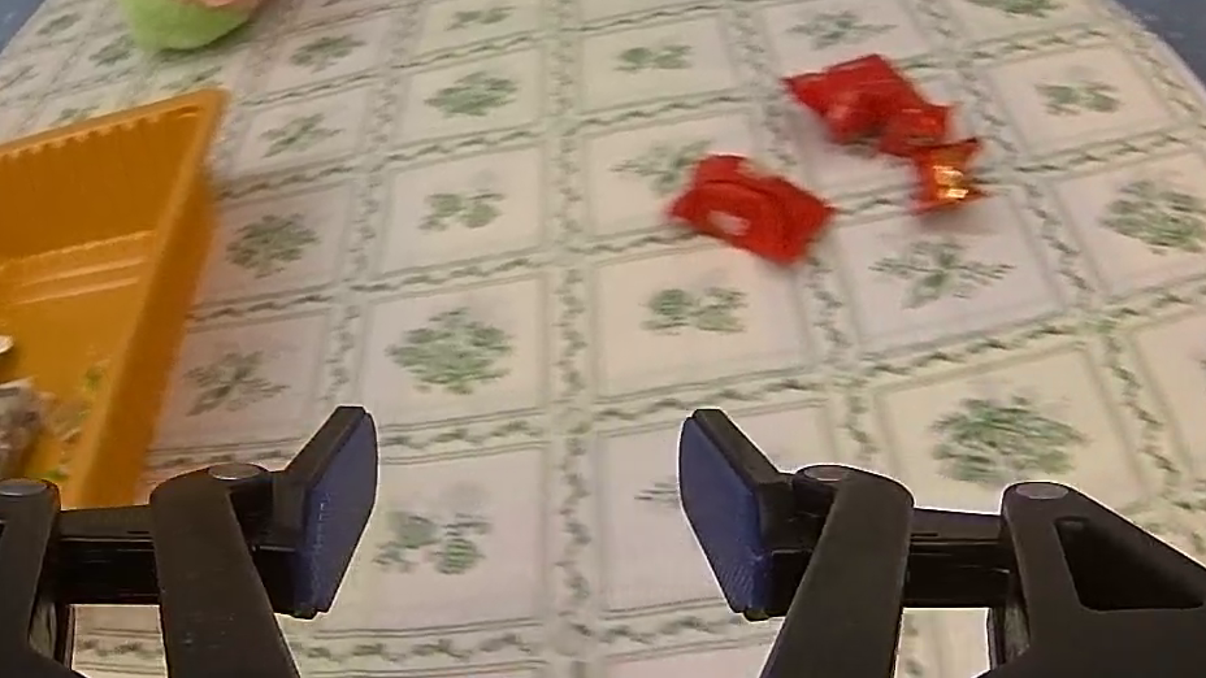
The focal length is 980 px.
<question>Relative to the orange tray @ (64, 244), is steering to the left a move away from or toward it? Format: JSON</question>
<answer>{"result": "toward"}</answer>
<question>If you ran np.flipud on the photo, which side would the orange tray @ (64, 244) appear on, right or left? Format: JSON</question>
<answer>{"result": "left"}</answer>
